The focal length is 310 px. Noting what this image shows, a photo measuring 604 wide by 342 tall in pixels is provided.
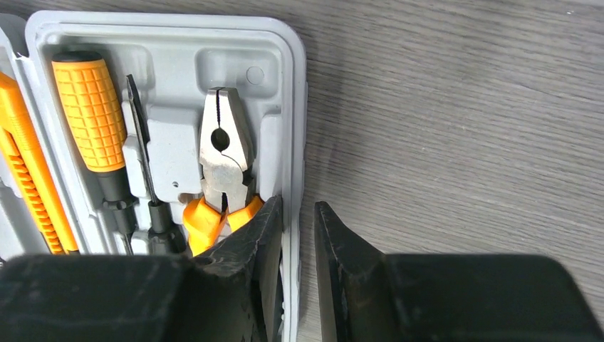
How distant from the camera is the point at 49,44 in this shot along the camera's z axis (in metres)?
0.135

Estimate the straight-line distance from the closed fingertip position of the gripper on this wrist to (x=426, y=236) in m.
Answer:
0.071

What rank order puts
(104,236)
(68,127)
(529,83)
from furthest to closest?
1. (104,236)
2. (68,127)
3. (529,83)

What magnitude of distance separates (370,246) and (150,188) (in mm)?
124

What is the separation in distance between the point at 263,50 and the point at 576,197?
0.155m

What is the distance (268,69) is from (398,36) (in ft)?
0.182

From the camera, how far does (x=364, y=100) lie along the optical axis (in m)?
0.139

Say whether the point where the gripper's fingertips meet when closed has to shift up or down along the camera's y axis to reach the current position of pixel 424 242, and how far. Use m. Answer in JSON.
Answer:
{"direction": "down", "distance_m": 0.021}

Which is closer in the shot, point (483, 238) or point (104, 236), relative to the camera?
point (483, 238)

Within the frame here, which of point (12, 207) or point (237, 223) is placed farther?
point (12, 207)

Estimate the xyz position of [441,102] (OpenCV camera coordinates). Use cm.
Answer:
(6.0, -3.0, 13.3)

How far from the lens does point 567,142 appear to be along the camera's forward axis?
0.131m

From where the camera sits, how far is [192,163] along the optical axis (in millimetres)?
147

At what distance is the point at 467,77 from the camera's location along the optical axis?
0.417 ft

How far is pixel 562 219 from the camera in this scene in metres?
0.145

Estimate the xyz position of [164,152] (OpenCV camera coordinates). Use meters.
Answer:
(-0.067, -0.009, 0.147)

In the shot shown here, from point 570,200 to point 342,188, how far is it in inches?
4.14

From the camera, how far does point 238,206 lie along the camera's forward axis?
150mm

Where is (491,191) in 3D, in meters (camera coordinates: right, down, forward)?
(0.090, 0.009, 0.146)

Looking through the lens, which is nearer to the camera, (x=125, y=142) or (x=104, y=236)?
(x=125, y=142)

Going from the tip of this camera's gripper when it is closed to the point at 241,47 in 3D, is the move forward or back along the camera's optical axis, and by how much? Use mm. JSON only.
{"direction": "back", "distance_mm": 21}

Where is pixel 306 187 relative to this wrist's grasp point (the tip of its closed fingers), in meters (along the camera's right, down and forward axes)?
(0.005, -0.009, 0.014)

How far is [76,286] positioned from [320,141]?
126mm

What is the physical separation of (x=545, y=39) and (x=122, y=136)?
0.192 metres

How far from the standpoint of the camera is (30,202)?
0.173 m

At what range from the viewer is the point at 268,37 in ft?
0.387

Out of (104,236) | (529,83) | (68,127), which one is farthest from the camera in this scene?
(104,236)
